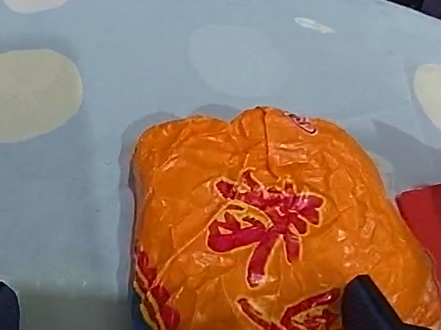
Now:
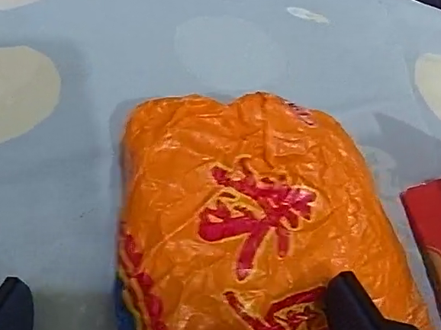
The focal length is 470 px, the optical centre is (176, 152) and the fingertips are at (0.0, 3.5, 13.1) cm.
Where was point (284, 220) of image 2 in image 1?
[292, 227]
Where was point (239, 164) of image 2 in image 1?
[244, 176]
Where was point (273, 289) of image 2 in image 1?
[286, 293]
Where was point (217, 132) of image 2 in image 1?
[220, 149]
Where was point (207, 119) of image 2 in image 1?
[210, 137]
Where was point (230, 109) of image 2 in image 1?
[232, 125]
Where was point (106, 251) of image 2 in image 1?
[124, 260]
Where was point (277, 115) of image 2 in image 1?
[277, 127]
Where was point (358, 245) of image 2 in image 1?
[369, 246]
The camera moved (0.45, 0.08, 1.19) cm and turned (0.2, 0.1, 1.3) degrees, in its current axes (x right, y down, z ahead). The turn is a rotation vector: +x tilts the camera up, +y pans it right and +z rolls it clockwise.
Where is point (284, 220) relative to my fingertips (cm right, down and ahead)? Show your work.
Same point in image 1: (292, 227)
Lens distortion: small
With the camera's turn undone = (292, 227) rotated by (-0.2, -0.1, -1.3) degrees = (293, 226)
Shift in x = 293 - 284 = 9 px, too small to triangulate
Depth ≈ 11.2 cm
Right of the camera = (x - centre x) × depth / focal length = (284 - 176) × 11.2 / 470 = 2.6 cm
Down from the camera = (y - centre y) × depth / focal length = (220 - 152) × 11.2 / 470 = 1.6 cm
From the fingertips = (right, down, depth) - fingertips = (2.6, 1.6, 11.2) - (0.0, 3.5, 13.1) = (2.6, -1.9, -1.9) cm
If I closed now, would that point be between the fingertips? no
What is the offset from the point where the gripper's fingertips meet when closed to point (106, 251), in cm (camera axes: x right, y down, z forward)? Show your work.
Same point in image 1: (124, 260)
Lens distortion: small
With the camera's turn undone = (124, 260) rotated by (-0.2, -0.1, -1.3) degrees = (126, 263)
Shift in x = 126 - 106 = 20 px
Pixels from centre = 126 - 176 = -50 px
Depth = (focal length × move right - pixels from centre × move ahead) / shift = (470 × 0.45 - (-50) × 1.19) / 20 = (211.5 - (-59.5)) / 20 = 271 / 20 = 13.6 cm
Right of the camera = (x - centre x) × depth / focal length = (106 - 176) × 13.6 / 470 = -2.0 cm
Down from the camera = (y - centre y) × depth / focal length = (251 - 152) × 13.6 / 470 = 2.9 cm
From the fingertips = (right, down, depth) - fingertips = (-2.0, 2.9, 13.6) - (0.0, 3.5, 13.1) = (-2.0, -0.6, 0.5) cm
If I closed now, would that point be between the fingertips? maybe
